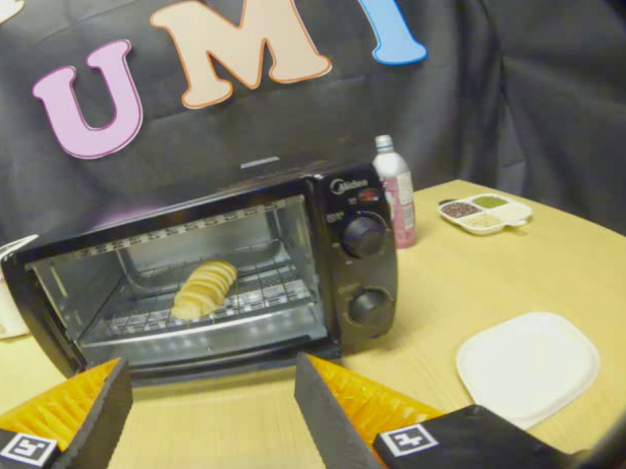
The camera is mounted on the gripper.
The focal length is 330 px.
In terms of distance from the camera, by what margin does the divided snack dish at (486, 214) exceed pixel (297, 351)? Answer: about 25.7 centimeters
how far the toaster oven at (207, 271) from pixel (6, 423) Answer: about 27.8 centimeters
Where along the depth axis is the toaster oven at (207, 271), counting from the camera? Answer: about 32.7 centimeters
Which is more close to camera, pixel (274, 319) or pixel (259, 251)? Answer: pixel (274, 319)
Can you tell me whether pixel (6, 423) or pixel (285, 94) is closer to the camera? Answer: pixel (6, 423)
From the camera's point of view, is pixel (68, 83) more than 23 centimeters away? (Y/N) Answer: Y
Let me know the depth of pixel (226, 254). Answer: about 46.3 centimeters
Give the 3D distance separating pixel (297, 351) and the divided snack dish at (486, 214). Answer: about 45.0 centimeters
